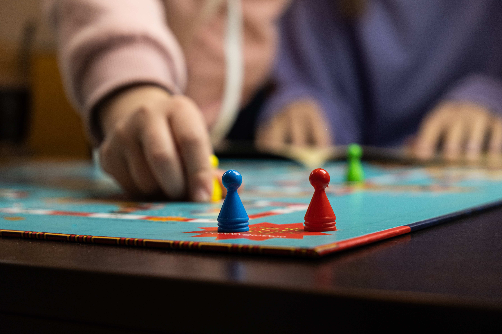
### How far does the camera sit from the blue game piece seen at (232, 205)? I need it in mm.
306

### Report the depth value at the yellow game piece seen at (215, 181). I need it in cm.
42.6

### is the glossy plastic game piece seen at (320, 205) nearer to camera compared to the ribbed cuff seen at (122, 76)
yes

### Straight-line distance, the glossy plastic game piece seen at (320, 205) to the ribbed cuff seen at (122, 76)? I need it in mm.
238

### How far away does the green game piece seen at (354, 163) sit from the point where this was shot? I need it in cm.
53.3

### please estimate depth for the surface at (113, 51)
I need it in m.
0.532

